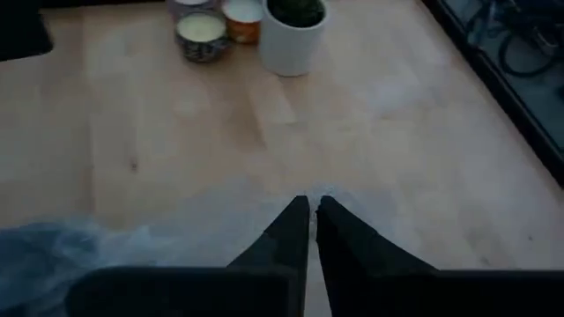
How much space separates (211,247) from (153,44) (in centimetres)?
27.0

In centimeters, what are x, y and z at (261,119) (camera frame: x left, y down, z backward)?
(2.6, -4.8, -34.1)

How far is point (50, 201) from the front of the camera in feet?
0.86

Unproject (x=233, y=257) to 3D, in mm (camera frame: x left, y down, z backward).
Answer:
(46, 91, -266)

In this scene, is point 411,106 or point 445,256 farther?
point 411,106

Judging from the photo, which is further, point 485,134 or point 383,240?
point 485,134

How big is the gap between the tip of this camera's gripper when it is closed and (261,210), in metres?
0.19

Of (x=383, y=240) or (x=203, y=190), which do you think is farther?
(x=203, y=190)

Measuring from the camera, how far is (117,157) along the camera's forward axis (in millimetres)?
291

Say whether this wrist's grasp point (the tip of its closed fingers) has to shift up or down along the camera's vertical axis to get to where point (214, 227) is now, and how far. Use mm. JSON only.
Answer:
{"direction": "down", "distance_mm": 47}

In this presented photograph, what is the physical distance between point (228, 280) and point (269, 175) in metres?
0.28

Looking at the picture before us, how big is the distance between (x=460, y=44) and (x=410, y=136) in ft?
0.74

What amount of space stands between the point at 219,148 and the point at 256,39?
0.17 metres

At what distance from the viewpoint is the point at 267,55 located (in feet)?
1.19

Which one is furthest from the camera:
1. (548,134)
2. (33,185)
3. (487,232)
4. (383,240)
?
(548,134)

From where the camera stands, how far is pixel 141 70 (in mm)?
345

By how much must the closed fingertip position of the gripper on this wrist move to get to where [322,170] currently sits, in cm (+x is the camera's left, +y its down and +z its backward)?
(-3.4, -0.6, -21.4)

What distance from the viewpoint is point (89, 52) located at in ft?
1.13

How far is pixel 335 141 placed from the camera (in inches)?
13.55

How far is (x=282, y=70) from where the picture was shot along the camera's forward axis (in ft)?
1.21

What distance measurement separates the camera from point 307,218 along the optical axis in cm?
8.4

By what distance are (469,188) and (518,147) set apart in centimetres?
11.9

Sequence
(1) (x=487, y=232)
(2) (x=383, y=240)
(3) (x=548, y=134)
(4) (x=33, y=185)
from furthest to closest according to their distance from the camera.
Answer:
(3) (x=548, y=134), (1) (x=487, y=232), (4) (x=33, y=185), (2) (x=383, y=240)

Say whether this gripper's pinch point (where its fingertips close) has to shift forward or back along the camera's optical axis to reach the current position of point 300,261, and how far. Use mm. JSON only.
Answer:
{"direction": "back", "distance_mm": 49}

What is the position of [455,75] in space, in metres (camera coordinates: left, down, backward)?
(-0.264, -0.130, -0.436)

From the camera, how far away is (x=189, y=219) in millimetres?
274

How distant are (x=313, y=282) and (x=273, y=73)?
0.840ft
